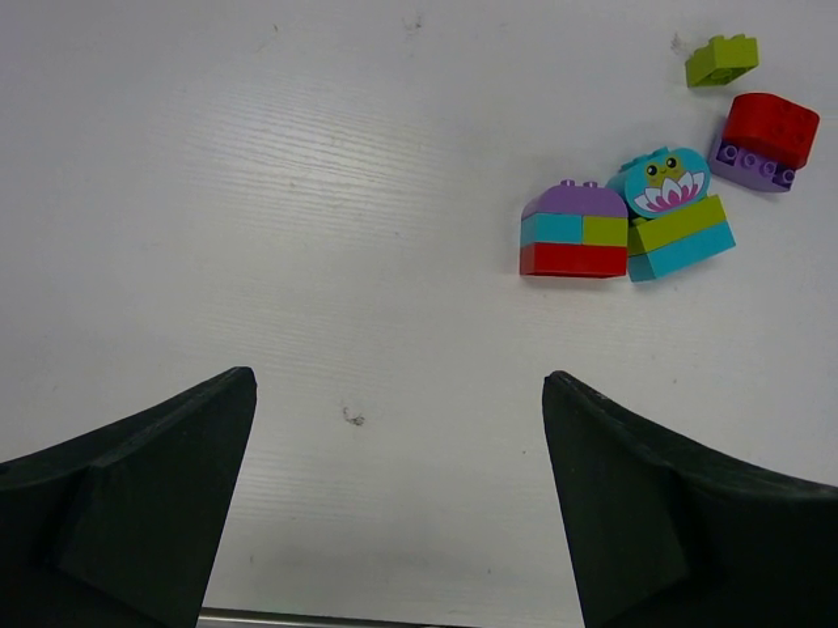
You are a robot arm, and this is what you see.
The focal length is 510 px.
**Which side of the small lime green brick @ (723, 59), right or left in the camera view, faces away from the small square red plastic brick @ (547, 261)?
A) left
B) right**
B

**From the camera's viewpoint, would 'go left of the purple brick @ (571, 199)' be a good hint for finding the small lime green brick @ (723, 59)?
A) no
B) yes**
A

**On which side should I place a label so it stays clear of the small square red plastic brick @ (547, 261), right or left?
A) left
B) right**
A

